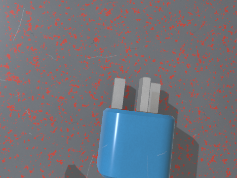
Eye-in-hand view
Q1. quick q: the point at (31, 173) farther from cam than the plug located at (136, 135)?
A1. Yes

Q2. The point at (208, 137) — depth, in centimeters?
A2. 15.9 cm

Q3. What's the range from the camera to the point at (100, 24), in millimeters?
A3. 152 mm

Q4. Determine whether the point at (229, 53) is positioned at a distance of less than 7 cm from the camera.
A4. No

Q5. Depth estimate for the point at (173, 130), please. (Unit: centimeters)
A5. 12.4 cm

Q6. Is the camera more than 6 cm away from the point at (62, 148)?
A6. Yes

